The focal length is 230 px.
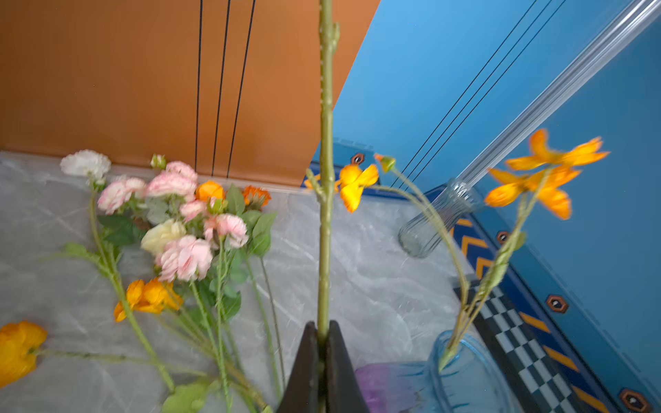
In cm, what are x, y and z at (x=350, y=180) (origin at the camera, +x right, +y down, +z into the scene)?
(4.1, -3.0, 33.7)

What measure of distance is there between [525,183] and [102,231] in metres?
0.572

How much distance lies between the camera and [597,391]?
21.44 inches

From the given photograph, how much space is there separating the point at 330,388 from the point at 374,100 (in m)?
0.568

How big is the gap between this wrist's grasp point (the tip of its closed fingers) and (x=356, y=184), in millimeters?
259

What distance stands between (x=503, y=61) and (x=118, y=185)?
0.850 metres

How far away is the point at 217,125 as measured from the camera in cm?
49.7

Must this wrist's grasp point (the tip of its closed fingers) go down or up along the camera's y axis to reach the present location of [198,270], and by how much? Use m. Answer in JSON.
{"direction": "down", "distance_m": 0.049}

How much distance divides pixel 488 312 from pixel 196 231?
2.315 ft

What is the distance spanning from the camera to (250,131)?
0.526 m

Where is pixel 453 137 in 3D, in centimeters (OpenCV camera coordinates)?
(40.1, -18.3, 70.3)

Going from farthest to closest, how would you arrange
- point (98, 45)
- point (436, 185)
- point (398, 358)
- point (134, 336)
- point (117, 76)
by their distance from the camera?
1. point (436, 185)
2. point (398, 358)
3. point (117, 76)
4. point (98, 45)
5. point (134, 336)

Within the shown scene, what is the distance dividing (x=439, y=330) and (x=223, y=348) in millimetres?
473

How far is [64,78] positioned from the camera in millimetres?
376

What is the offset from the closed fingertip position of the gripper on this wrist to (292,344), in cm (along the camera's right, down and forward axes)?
(-5.1, 18.0, 30.6)

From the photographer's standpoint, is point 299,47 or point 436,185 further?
point 436,185

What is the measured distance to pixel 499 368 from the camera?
1.764ft

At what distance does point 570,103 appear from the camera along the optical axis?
2.053 feet

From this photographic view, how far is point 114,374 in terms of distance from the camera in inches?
11.69

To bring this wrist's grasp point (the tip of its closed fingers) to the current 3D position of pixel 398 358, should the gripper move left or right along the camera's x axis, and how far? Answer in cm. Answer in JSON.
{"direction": "right", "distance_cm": 15.4}

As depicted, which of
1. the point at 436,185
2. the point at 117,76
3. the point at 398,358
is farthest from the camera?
the point at 436,185

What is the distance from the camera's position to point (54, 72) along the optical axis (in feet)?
1.206

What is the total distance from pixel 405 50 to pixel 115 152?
0.637 metres

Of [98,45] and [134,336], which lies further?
[98,45]

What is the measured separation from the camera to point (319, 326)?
0.086 meters

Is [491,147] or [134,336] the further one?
[491,147]

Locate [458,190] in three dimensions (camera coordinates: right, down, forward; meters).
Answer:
(0.331, -0.027, 0.563)
